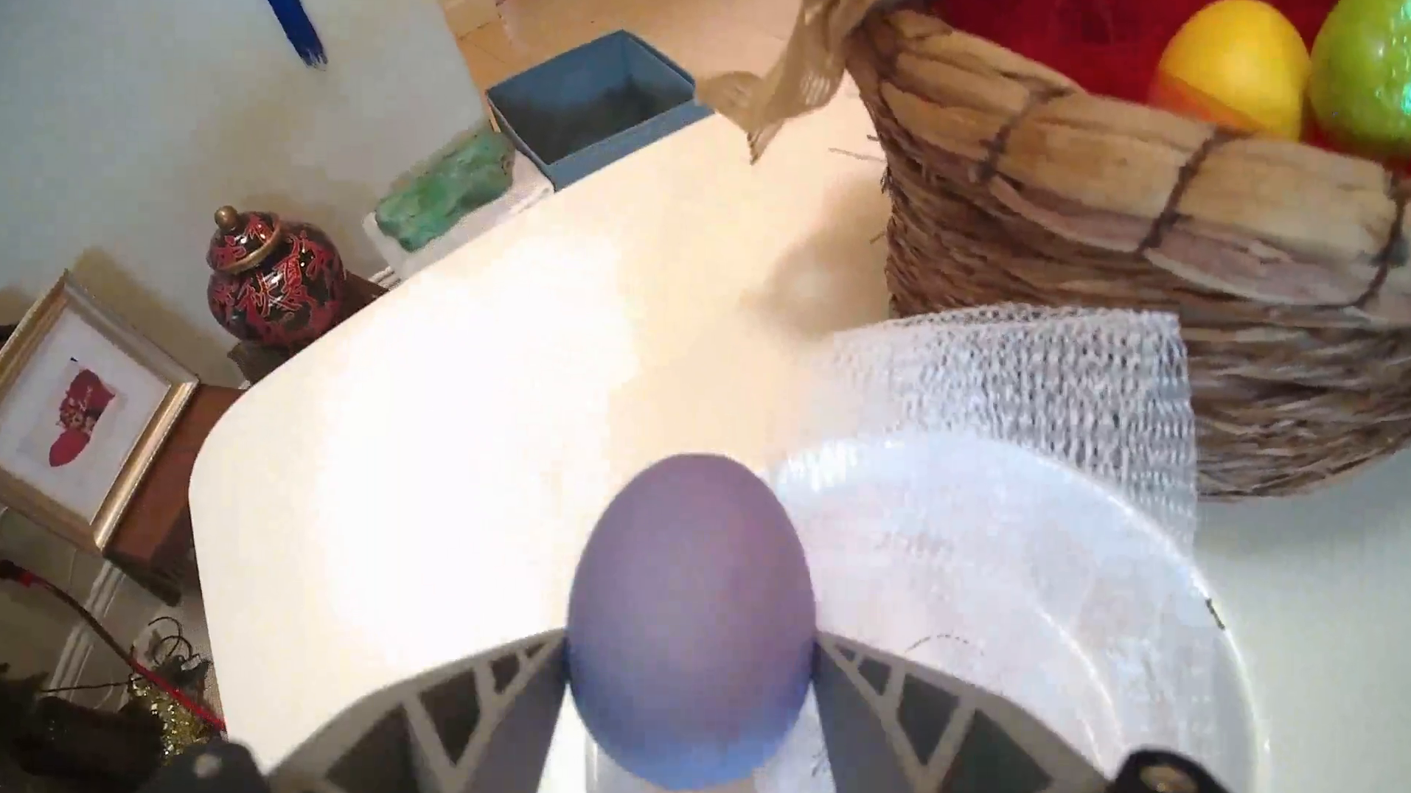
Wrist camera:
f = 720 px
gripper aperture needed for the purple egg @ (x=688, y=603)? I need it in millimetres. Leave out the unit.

43

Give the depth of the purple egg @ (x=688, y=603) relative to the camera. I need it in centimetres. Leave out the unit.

11

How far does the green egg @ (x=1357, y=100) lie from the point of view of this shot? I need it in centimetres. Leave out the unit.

12

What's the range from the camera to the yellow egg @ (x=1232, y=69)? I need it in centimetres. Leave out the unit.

14

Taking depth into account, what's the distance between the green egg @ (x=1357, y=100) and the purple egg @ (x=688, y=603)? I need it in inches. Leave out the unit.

7

